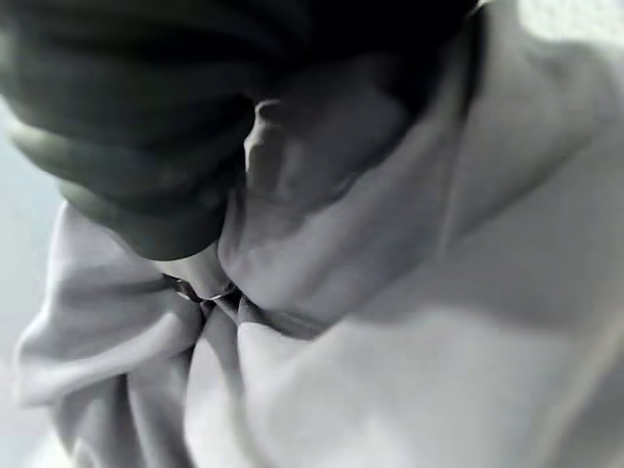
**How far apart are the surface at (537,168) and the surface at (338,402) in real space, point to point? Roughly is fine.**
7 centimetres.

**How far off is the surface at (338,402) from whoever took this picture? Roughly is fine.**
7 centimetres.

**Find the distance between the surface at (259,81) and the surface at (410,430). Roughly is fine.**
8 centimetres.

**From the camera, how far is the surface at (410,430)? Roughly is fine.**
6 centimetres.

**Report the point-to-point distance between the surface at (270,196) and the surface at (470,119). Roughly is fine.**
5 centimetres.

**i need the depth for the surface at (270,196)
Roughly is fine.**
8 centimetres.

**How far does the surface at (470,119) lie from the point of view of this shot? Roughly is fine.**
7 centimetres.

